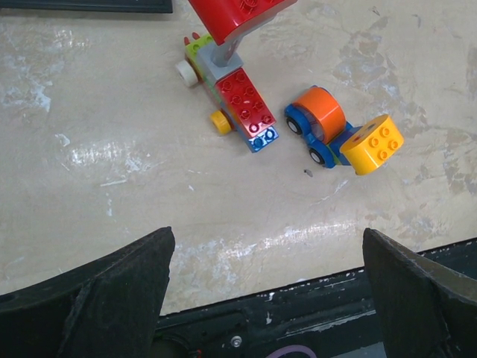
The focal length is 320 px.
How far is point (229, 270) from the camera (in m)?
0.39
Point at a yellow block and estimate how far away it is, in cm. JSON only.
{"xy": [376, 142], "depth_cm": 30.9}
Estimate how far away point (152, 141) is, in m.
0.35
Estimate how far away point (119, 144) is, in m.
0.34
